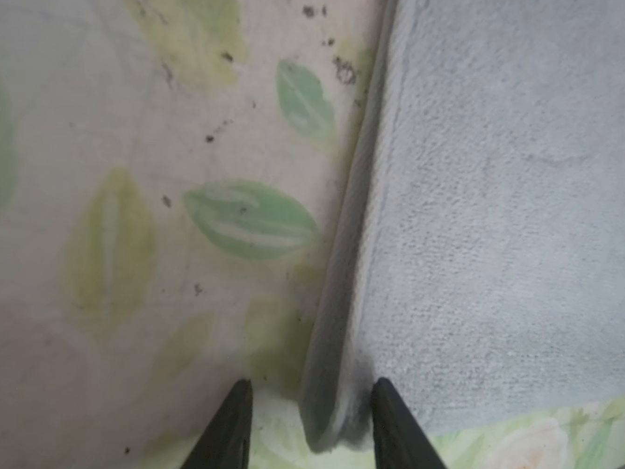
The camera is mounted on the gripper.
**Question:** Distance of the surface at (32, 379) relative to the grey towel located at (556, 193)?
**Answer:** about 6.4 in

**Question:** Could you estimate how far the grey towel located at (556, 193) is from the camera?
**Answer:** about 4.3 in

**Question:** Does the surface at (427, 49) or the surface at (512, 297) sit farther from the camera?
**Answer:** the surface at (512, 297)

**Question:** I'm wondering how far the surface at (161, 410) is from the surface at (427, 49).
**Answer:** about 4.7 in

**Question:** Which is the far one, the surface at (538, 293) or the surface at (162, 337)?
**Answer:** the surface at (538, 293)

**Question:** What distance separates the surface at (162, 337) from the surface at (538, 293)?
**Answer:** about 5.1 in

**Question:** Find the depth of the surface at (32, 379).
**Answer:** about 3.0 in

